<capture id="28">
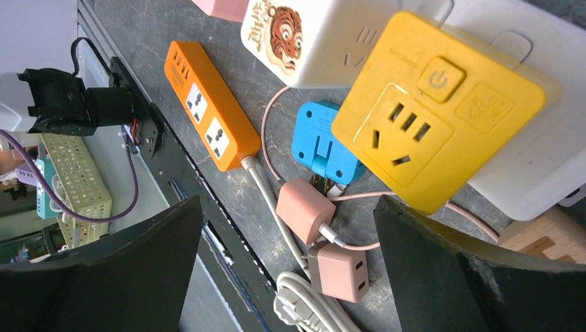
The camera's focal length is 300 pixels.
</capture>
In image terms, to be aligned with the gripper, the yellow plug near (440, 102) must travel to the left.
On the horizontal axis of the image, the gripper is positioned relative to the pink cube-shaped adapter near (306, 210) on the left.
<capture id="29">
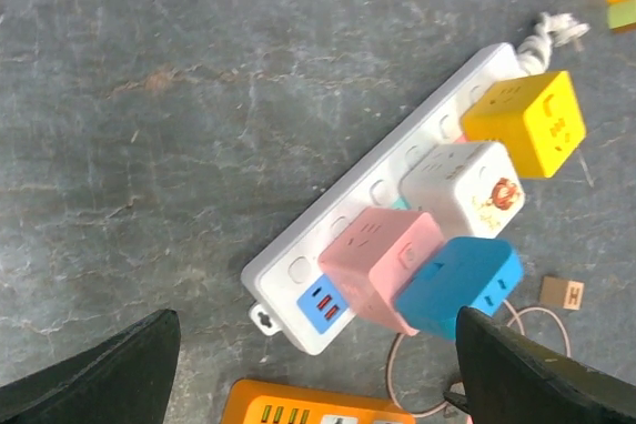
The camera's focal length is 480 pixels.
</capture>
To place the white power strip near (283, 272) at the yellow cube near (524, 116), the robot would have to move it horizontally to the right in the image.
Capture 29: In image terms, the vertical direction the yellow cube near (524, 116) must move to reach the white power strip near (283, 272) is down.
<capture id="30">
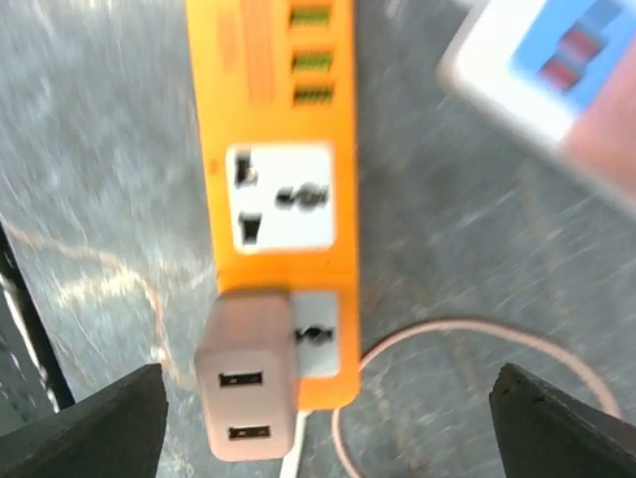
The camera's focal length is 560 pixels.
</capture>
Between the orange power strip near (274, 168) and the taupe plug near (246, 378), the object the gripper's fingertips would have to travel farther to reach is the orange power strip.
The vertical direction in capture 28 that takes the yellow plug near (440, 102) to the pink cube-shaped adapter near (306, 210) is down.
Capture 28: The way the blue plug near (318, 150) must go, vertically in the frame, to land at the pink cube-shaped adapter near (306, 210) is down.
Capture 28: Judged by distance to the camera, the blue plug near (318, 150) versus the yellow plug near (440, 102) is farther.
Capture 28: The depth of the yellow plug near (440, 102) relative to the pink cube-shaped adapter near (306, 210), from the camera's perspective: closer.
